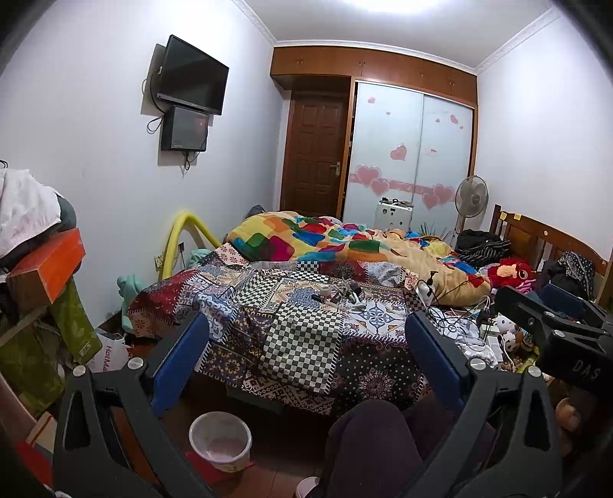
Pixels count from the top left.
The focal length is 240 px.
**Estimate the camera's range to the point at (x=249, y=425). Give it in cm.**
~68.0 centimeters.

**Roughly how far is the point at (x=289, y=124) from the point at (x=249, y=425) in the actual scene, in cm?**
~340.0 centimeters.

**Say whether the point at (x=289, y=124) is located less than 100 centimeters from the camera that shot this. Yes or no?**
No.

